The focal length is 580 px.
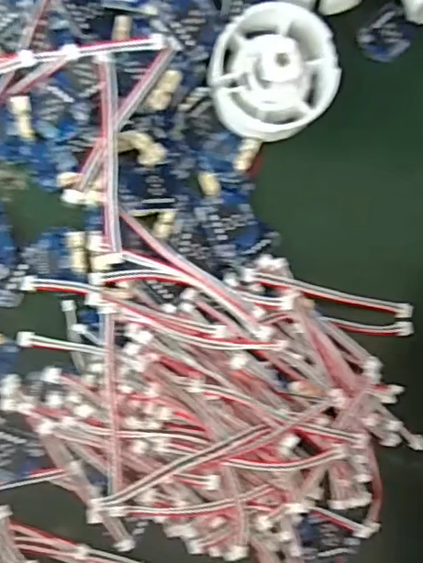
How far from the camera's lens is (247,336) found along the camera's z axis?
257 mm

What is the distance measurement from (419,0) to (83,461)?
0.858 ft

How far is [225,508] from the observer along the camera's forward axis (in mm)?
247

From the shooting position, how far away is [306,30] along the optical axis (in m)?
0.269

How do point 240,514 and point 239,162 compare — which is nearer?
point 240,514

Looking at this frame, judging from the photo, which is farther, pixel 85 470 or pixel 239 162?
pixel 239 162

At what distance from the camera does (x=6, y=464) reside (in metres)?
0.235

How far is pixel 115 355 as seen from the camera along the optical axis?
24.5 centimetres

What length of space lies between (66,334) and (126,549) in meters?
0.096

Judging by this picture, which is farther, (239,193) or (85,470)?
(239,193)

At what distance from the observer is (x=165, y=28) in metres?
0.258

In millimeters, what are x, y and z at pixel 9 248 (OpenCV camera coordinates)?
(-86, -14, 243)

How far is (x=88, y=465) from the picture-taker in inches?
9.58

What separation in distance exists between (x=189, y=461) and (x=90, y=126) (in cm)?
15.0

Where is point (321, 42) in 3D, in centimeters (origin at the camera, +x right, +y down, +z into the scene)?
(4.9, -10.6, 26.8)

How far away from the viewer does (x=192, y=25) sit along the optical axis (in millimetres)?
259

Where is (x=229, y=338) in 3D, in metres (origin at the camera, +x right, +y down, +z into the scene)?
(0.008, 0.026, 0.255)

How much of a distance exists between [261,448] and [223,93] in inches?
6.28

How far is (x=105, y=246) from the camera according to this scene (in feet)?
0.829

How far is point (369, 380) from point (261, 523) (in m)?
0.083

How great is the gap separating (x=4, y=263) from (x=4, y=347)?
1.42 inches
